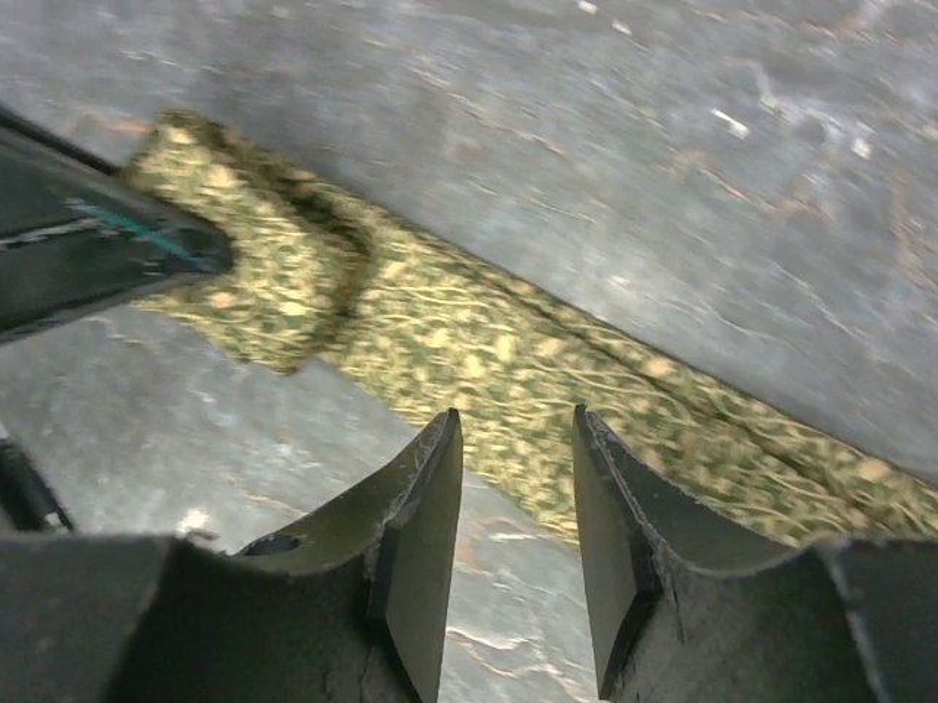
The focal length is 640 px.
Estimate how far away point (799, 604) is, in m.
0.035
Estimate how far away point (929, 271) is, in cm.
15.6
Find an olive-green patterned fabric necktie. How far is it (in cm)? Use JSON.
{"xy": [351, 292], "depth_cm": 20.5}
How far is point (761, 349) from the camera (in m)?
0.170
